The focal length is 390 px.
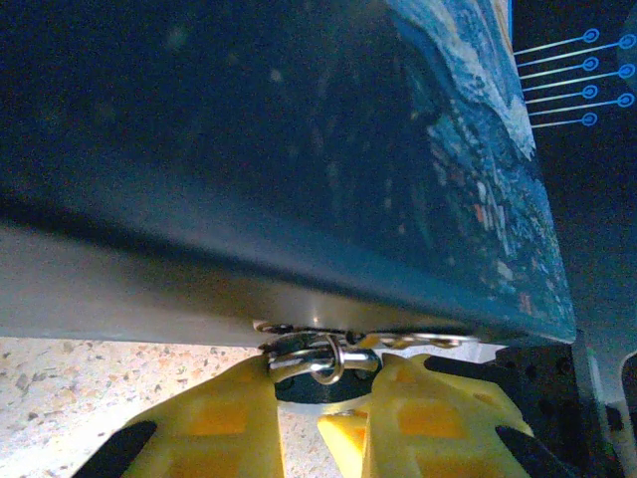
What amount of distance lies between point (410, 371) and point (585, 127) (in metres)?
0.601

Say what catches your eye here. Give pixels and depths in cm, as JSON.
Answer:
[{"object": "padlock", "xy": [331, 357], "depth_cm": 7.8}]

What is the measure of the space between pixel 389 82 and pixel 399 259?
30mm

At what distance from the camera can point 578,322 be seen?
1.849ft

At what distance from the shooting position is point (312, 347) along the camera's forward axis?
79 mm

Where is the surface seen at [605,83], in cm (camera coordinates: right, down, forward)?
(38.6, -20.9, 51.5)

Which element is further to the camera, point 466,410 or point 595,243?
point 595,243

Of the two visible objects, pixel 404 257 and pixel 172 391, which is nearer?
pixel 404 257

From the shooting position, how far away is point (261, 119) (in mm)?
42

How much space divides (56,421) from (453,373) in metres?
0.124

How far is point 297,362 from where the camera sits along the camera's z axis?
0.077 m

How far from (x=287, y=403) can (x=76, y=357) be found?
71mm

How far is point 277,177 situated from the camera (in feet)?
0.136

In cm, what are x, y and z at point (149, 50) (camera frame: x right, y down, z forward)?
(-1.5, -1.7, 3.4)

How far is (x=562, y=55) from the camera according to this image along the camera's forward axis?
1.770ft

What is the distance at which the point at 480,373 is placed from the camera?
0.451ft

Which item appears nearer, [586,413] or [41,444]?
[41,444]

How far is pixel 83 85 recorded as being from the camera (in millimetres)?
30
